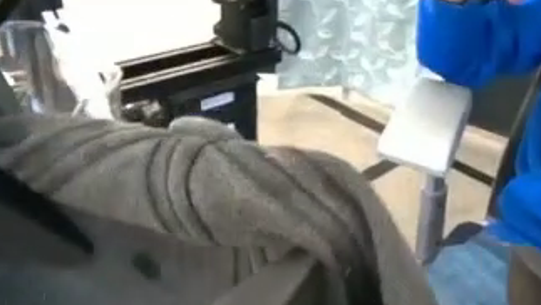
- What's the range from the camera to point (302,93), in centimeters? Format: JSON
- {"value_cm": 260.0}
- What's the range from the camera to point (119,225), in centimeters? Format: JSON
- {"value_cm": 15.1}
- What's the range from the camera to point (71,46), in centimeters? Format: JSON
- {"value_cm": 52.8}
- What's the range from the camera to point (314,252), in centimeters? Format: JSON
- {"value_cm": 10.1}
- What's the range from the camera to point (503,56), in centimeters? Format: JSON
- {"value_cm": 70.3}
